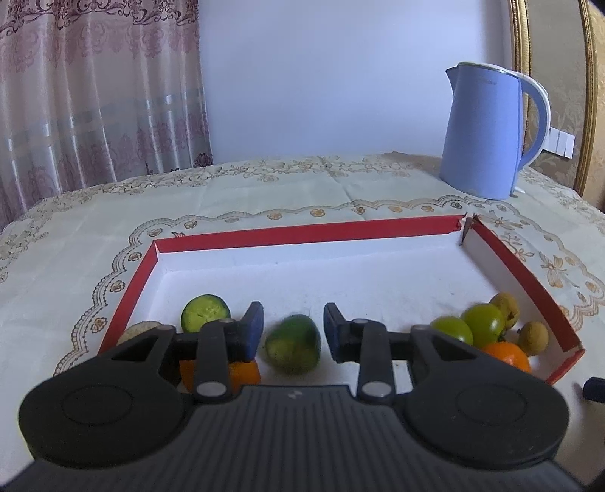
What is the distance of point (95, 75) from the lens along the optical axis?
0.586 m

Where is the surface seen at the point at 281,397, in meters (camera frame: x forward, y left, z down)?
(0.058, 0.003, 0.036)

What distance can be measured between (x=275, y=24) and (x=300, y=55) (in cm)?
17.1

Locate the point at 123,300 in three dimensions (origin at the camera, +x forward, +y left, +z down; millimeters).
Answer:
(167, 120, 42)

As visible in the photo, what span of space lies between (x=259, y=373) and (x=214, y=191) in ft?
1.043

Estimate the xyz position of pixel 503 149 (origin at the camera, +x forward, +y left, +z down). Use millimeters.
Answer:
(357, -348, -151)

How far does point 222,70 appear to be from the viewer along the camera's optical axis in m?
0.995

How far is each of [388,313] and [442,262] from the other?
0.092 metres

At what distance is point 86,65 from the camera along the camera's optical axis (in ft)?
1.801

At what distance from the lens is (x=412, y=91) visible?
0.857 m

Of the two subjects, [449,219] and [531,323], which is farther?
[449,219]

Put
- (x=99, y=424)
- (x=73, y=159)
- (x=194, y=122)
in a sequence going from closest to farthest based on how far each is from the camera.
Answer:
(x=99, y=424), (x=73, y=159), (x=194, y=122)

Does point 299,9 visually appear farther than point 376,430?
Yes

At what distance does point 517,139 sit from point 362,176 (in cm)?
29.7

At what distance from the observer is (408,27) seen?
2.370 feet

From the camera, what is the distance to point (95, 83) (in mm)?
599

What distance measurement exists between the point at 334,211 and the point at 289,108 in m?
0.829

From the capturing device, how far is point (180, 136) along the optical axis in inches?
41.83

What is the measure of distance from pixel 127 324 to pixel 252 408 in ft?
0.513

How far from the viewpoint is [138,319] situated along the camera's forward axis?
0.182 meters

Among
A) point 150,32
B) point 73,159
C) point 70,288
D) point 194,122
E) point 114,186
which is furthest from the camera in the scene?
point 194,122

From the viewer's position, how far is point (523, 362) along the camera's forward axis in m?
0.110

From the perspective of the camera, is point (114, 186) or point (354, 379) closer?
point (354, 379)
